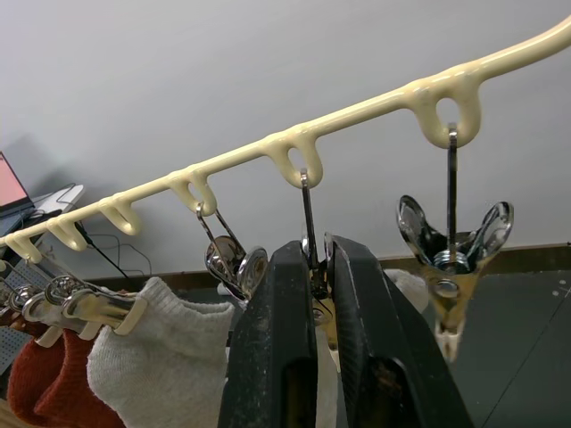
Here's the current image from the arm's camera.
Does point (305, 138) lie beyond 200 mm of the camera?
Nope.
Is point (35, 217) nearer than 400 mm to the camera or not?
Nope.
Need to know if point (388, 288) is further from the camera than point (136, 50).
Nope.
Between point (359, 278) and point (314, 275), which is further from where the shot was taken?
Point (314, 275).
What's the as-the-crow-flies distance from point (305, 138) to point (136, 50)?
825 mm.
Find the distance between point (386, 106) and the camera.
105 mm.
Next, the distance between point (314, 275) and point (386, 106).
55 mm.
